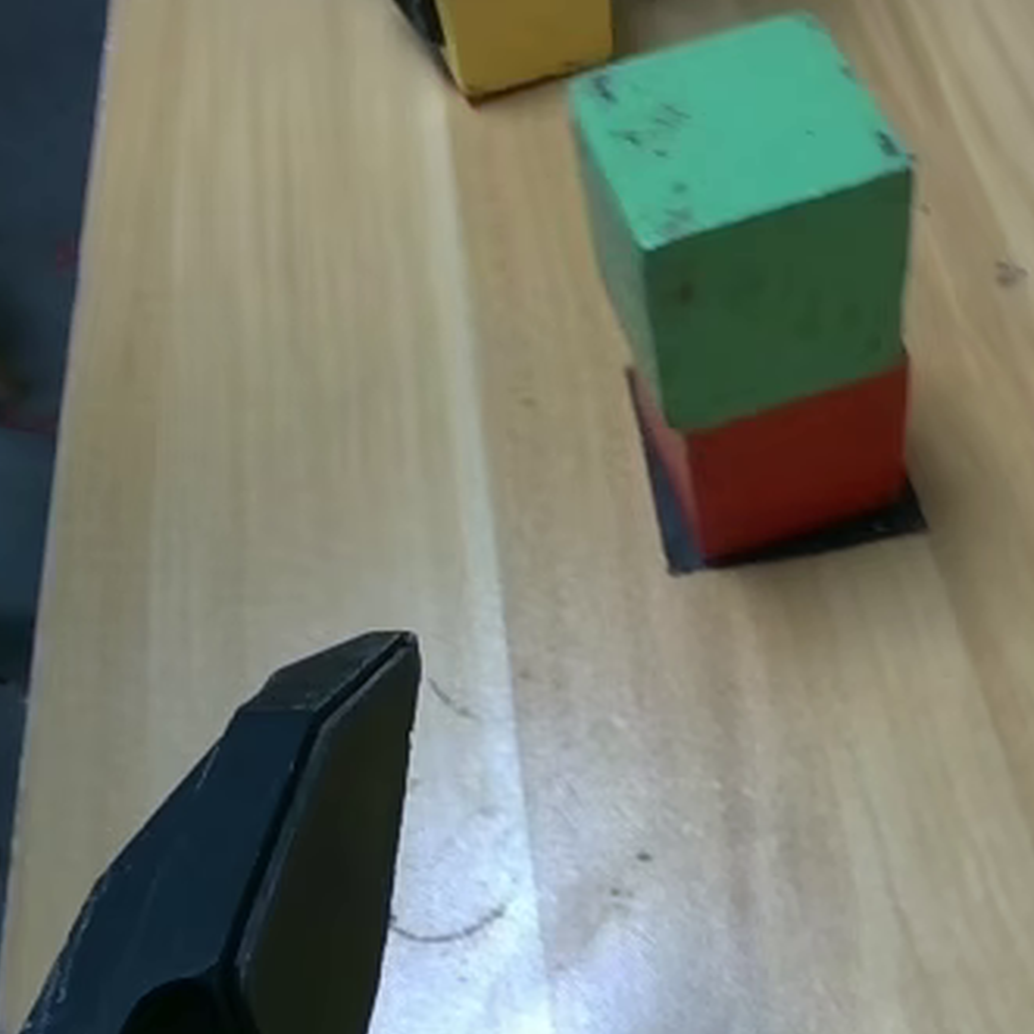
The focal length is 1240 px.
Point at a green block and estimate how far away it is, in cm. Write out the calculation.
Pixel: (741, 167)
Edges: (700, 42), (813, 393)
Size in the image = sqrt((813 - 700)^2 + (393 - 42)^2) = 369 px
Actual size ≈ 5.5 cm
Distance from the camera = focal length * actual size / size in the image = 1240 * 5.5 / 369 = 18.5 cm
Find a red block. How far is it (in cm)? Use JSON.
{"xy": [763, 479], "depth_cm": 21.4}
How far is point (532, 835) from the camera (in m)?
0.205
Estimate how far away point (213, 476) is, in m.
0.251
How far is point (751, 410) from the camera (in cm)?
19.8
